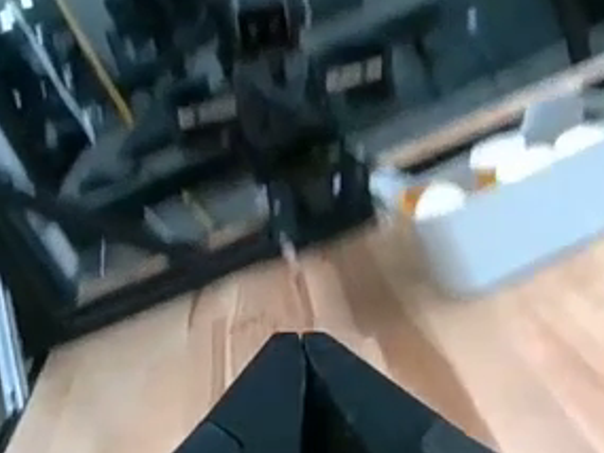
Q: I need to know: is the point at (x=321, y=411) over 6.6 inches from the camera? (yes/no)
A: No
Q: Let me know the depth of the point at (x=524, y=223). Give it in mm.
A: About 524 millimetres.
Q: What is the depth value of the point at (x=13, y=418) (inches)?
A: About 26.3 inches.
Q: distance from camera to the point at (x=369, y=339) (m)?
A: That's 0.545 metres.
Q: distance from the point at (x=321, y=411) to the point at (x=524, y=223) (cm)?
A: roughly 46.9 centimetres
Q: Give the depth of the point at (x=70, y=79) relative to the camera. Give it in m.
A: Approximately 3.663 metres.
